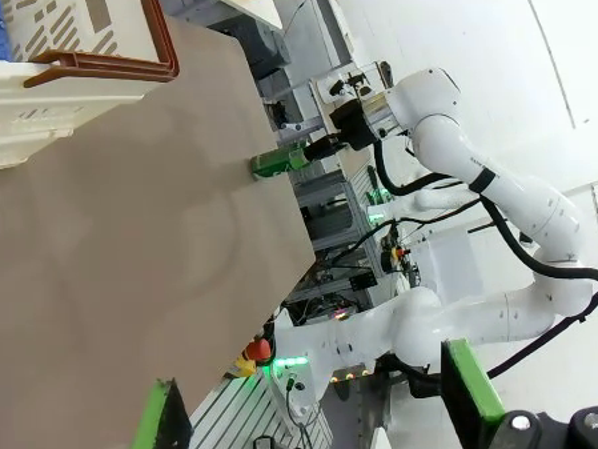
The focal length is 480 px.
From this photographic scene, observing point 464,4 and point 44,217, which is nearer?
point 44,217

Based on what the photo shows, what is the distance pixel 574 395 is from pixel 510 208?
3772 millimetres

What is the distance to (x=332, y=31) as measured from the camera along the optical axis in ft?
13.37

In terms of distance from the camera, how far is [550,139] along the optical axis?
13.575 ft

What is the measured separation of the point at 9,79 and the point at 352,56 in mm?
4250

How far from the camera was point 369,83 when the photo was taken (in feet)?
10.39

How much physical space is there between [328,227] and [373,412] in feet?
6.53

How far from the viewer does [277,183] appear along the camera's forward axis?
3.708 ft

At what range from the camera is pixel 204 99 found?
883 millimetres

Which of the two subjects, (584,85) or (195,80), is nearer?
(195,80)

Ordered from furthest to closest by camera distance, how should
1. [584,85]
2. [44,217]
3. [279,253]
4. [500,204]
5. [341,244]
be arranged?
[584,85] → [341,244] → [279,253] → [500,204] → [44,217]

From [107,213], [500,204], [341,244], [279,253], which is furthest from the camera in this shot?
[341,244]

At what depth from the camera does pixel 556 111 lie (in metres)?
4.06

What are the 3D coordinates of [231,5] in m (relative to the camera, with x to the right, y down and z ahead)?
(-0.187, -0.604, 1.228)

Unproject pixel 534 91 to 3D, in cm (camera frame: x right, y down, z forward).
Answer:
(222.5, -127.7, 407.2)

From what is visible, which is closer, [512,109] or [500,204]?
[500,204]

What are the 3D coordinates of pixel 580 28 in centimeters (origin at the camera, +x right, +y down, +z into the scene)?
(263.9, -187.2, 375.1)

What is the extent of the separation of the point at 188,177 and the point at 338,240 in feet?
7.58

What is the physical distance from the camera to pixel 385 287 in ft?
9.83

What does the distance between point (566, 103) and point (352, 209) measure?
2.75 meters

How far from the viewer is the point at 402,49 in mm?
4329

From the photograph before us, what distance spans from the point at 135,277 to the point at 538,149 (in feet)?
14.72

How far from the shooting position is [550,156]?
4.18 meters
